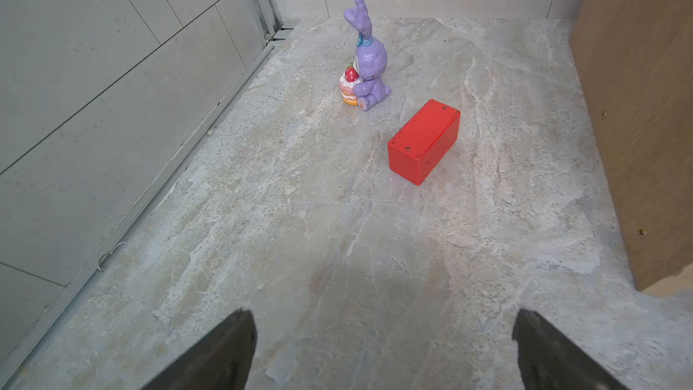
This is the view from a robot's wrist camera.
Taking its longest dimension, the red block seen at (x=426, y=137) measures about 62 mm.
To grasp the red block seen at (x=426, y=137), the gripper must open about 36 mm.
